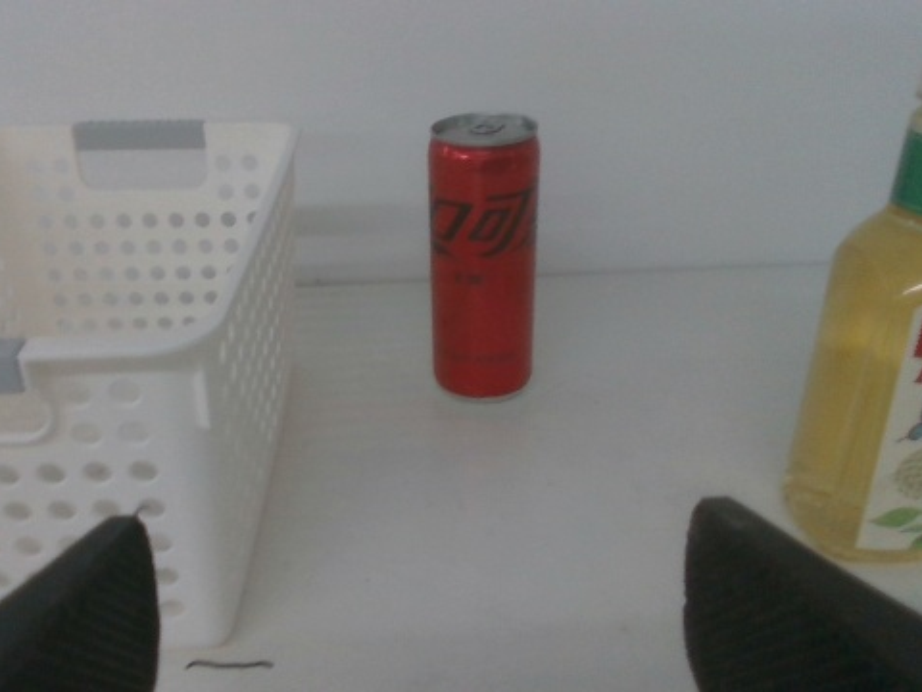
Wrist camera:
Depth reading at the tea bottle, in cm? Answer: 30.4 cm
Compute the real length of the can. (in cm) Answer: 15.2 cm
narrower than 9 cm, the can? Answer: yes
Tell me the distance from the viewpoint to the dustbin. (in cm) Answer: 49.4 cm
